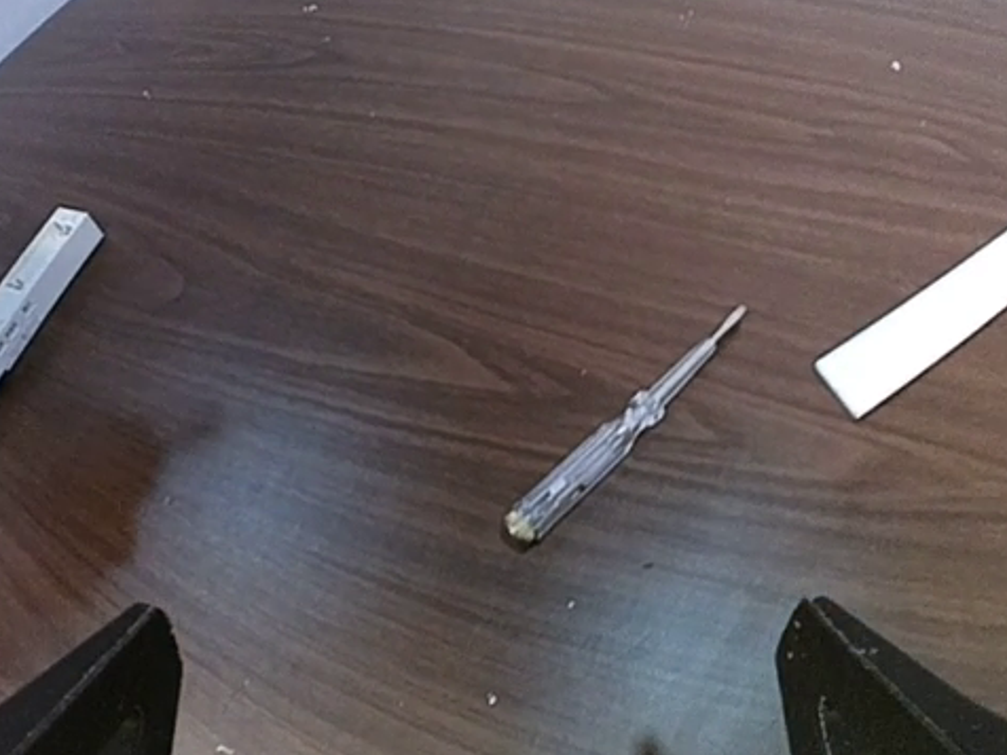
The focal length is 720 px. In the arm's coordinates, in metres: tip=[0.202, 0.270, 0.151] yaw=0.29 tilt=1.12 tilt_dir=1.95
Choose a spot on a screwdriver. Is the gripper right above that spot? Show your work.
Screwdriver: at (608, 447)
Where the gripper would land: (566, 722)
Error right in the image ≈ 0.022 m
Error up in the image ≈ 0.098 m
Image right, in the arm's axes = (cos(yaw), sin(yaw)) = (cos(0.29), sin(0.29)) = (0.958, 0.286)
Image up, in the arm's axes = (-sin(yaw), cos(yaw)) = (-0.286, 0.958)
Move = error right × image right + error up × image up = 0.022 × (0.958, 0.286) + 0.098 × (-0.286, 0.958) = (-0.007, 0.100) m
New position = tip + move = (0.202, 0.270) + (-0.007, 0.100) = (0.195, 0.370) m
Length of the move = √((-0.007)² + 0.100²) = 0.100 m
Lined up (within 0.02 m)? 0.100 ≥ 0.02, so no
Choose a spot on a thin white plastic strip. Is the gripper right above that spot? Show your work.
Thin white plastic strip: at (889, 352)
Where the gripper would land: (566, 722)
Error right in the image ≈ 0.144 m
Error up in the image ≈ 0.124 m
Image right, in the arm's axes = (cos(yaw), sin(yaw)) = (cos(0.29), sin(0.29)) = (0.958, 0.286)
Image up, in the arm's axes = (-sin(yaw), cos(yaw)) = (-0.286, 0.958)
Move = error right × image right + error up × image up = 0.144 × (0.958, 0.286) + 0.124 × (-0.286, 0.958) = (0.102, 0.160) m
New position = tip + move = (0.202, 0.270) + (0.102, 0.160) = (0.304, 0.430) m
Length of the move = √(0.102² + 0.160²) = 0.190 m
Lined up (within 0.02 m)? 0.190 ≥ 0.02, so no
